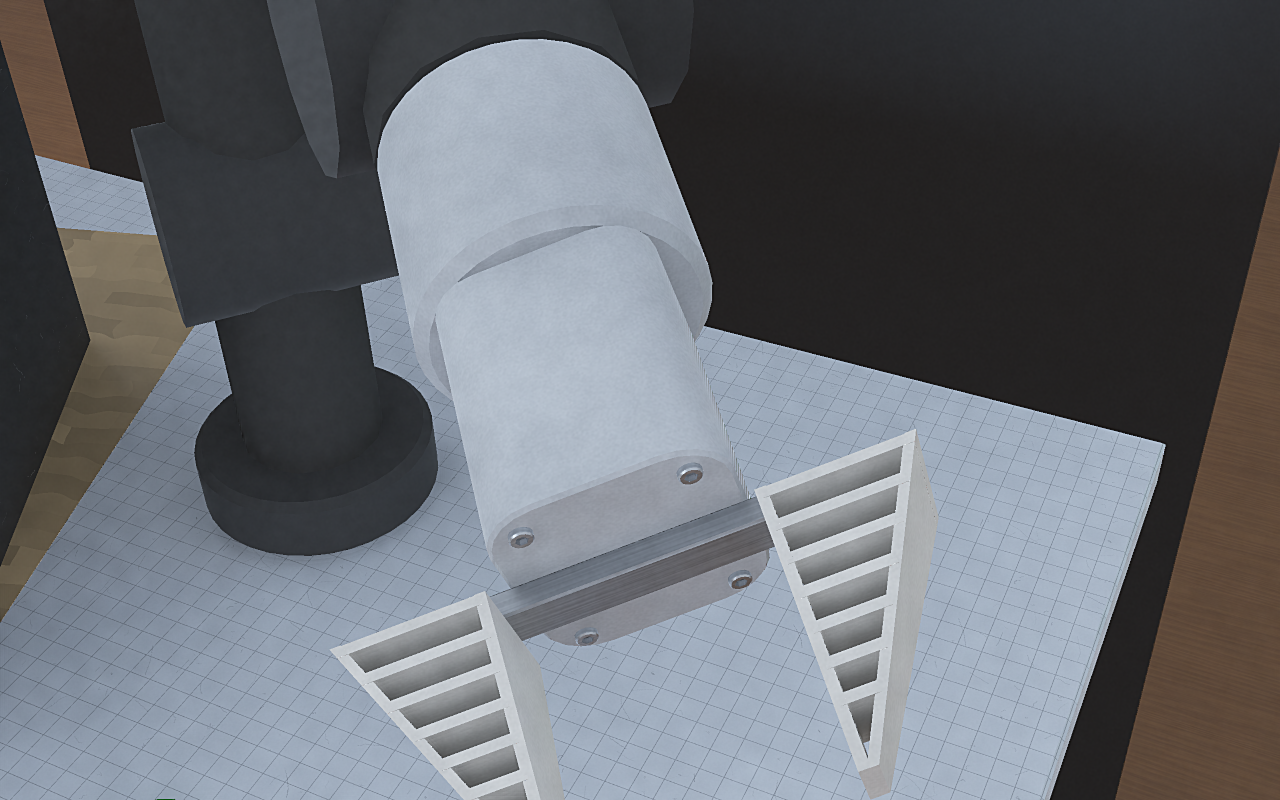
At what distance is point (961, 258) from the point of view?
1.095 meters

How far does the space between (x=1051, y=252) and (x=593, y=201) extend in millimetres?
780

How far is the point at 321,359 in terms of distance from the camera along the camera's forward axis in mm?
736

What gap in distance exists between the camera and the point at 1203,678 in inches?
60.07

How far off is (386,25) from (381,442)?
0.417m

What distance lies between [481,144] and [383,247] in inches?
14.26

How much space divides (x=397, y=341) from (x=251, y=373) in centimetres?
17.9

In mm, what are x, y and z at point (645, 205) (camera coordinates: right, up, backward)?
(1, 41, -342)

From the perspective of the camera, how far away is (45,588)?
76.6cm

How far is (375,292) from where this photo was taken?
0.950 metres

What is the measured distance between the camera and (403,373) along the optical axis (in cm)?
88.8

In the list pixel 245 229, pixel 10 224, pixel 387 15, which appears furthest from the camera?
pixel 10 224

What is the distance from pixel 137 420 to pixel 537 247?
0.583 meters

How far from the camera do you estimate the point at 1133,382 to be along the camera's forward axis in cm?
109.3

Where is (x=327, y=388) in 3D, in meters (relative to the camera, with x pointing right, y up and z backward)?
(-0.145, 0.005, -0.747)

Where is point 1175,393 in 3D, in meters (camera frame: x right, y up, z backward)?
(0.359, 0.004, -1.083)

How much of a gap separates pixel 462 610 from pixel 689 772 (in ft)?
1.278

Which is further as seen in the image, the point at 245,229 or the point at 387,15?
the point at 245,229

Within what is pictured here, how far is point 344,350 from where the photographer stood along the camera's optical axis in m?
0.743

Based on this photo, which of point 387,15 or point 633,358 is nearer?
point 633,358

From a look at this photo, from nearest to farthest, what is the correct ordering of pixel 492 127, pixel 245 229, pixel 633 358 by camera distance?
pixel 633 358 → pixel 492 127 → pixel 245 229

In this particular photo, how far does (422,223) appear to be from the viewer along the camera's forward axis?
1.149 feet
